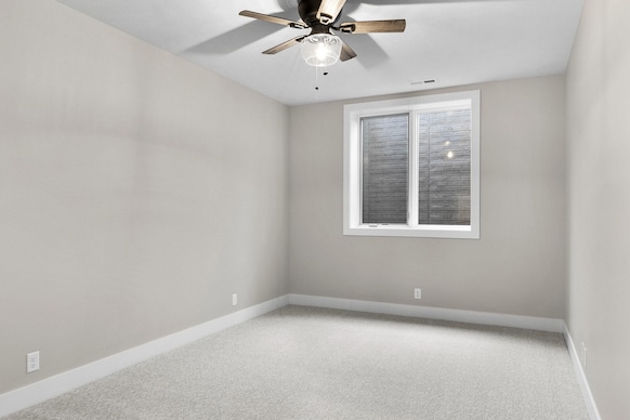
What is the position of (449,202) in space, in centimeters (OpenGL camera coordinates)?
(152, 8, -492)

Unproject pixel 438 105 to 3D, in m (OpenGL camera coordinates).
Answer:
(1.39, 1.17, -4.92)

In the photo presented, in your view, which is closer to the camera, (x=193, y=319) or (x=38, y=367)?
(x=38, y=367)

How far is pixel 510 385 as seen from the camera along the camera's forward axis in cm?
296

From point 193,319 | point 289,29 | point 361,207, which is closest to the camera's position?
point 289,29

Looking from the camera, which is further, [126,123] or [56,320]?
[126,123]

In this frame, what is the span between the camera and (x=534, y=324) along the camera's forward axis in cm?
436

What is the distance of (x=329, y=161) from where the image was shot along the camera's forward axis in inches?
213

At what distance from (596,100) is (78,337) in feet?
11.5

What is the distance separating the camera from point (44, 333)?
274 centimetres

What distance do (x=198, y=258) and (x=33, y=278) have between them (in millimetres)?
1542

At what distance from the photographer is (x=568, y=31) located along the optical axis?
10.7ft

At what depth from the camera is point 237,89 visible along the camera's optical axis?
181 inches

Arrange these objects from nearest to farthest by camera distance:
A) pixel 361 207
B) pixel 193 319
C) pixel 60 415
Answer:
pixel 60 415 < pixel 193 319 < pixel 361 207

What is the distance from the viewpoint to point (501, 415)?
252cm

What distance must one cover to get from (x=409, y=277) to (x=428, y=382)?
2.00 m

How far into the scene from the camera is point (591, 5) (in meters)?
2.55

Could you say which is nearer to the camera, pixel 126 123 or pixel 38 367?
pixel 38 367

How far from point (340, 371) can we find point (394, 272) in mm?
2008

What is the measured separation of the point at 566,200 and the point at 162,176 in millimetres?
3664

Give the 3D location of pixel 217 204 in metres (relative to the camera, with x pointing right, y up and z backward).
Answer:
(-0.97, 0.06, -4.30)

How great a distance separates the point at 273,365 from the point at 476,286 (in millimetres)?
2446

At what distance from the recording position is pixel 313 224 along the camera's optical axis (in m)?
5.48
